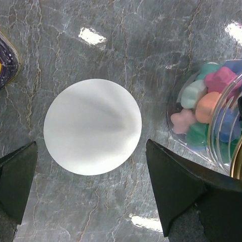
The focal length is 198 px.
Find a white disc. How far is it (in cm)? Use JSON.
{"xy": [93, 126], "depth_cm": 15.9}
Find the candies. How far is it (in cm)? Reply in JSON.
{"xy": [204, 108], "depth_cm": 14.2}
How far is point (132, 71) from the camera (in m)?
0.154
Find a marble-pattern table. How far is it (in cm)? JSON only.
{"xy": [95, 30], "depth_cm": 14.0}
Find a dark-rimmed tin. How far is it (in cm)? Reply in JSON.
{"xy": [5, 48], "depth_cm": 8.6}
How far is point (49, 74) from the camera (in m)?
0.141
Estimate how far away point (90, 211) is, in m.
0.181
